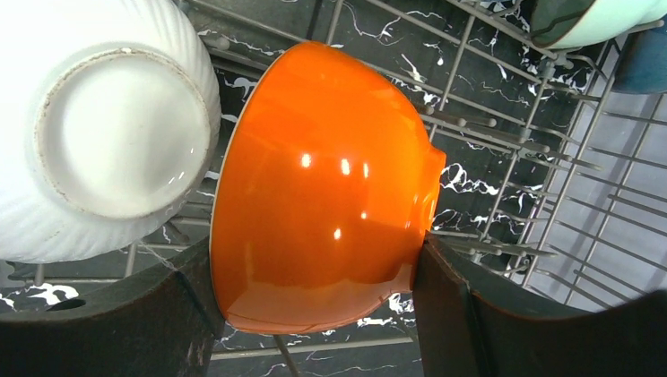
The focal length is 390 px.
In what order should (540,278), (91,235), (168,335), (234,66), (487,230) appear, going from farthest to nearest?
(540,278), (487,230), (234,66), (91,235), (168,335)

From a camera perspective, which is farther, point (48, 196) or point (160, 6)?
point (160, 6)

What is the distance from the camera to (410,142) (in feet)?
0.41

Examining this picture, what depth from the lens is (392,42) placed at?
29.8 cm

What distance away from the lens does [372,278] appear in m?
0.12

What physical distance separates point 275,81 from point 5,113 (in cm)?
6.9

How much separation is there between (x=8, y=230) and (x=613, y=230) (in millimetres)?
468

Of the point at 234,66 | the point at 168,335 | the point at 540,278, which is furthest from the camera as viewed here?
the point at 540,278

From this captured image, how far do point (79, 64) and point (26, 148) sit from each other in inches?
1.04

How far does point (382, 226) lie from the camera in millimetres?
116

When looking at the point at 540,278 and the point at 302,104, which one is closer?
the point at 302,104

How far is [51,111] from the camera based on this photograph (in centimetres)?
10.4

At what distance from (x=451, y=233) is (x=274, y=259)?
32.0 cm

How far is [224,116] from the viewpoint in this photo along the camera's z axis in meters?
0.27

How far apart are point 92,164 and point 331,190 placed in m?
0.07

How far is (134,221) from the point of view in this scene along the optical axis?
138 mm

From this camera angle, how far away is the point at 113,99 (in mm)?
114

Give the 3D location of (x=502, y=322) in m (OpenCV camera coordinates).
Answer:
(0.028, 0.022, 0.063)

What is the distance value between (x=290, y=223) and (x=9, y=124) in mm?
77

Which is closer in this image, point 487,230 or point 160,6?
point 160,6

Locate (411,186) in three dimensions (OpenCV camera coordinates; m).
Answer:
(0.024, -0.001, 0.121)

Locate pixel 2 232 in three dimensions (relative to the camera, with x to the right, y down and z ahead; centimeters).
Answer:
(-9.8, 1.3, 11.6)

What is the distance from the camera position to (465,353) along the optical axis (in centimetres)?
8.0
